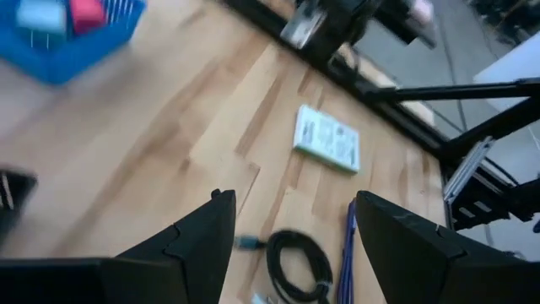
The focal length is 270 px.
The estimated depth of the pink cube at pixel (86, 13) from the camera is 0.312 m.
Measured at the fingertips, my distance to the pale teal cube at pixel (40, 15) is 0.354 m.
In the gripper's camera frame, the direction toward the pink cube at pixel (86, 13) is up.
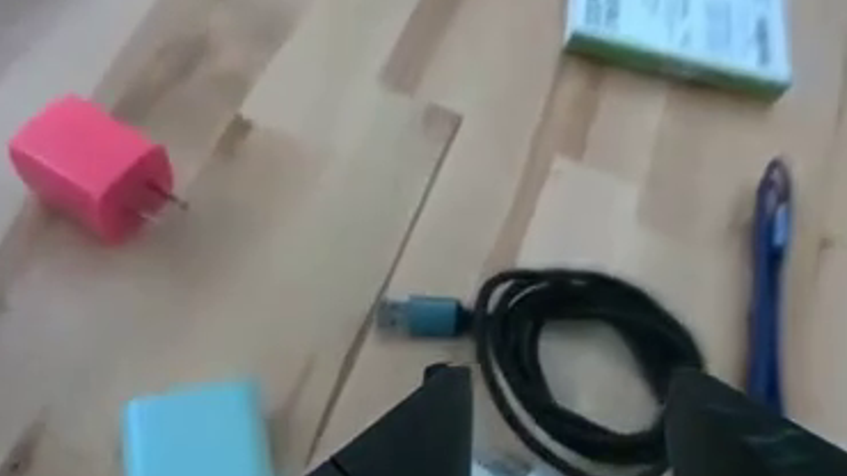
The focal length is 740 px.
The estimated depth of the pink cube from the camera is 0.247 m.
